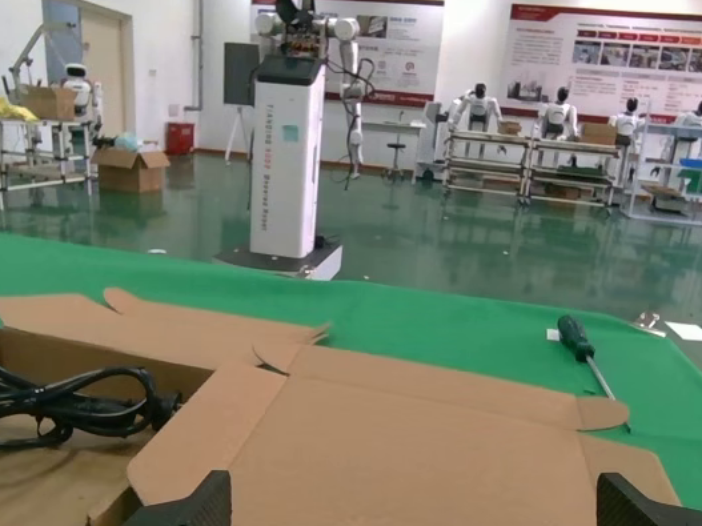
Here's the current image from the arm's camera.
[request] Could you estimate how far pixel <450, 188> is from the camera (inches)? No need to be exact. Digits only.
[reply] 257
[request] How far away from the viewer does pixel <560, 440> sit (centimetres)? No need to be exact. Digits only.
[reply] 38
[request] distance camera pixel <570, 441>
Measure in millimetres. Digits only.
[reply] 376
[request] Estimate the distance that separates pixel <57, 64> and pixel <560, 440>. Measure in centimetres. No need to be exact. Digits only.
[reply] 676
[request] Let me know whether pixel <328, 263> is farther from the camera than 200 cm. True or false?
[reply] true
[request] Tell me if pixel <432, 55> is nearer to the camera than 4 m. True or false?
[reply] false
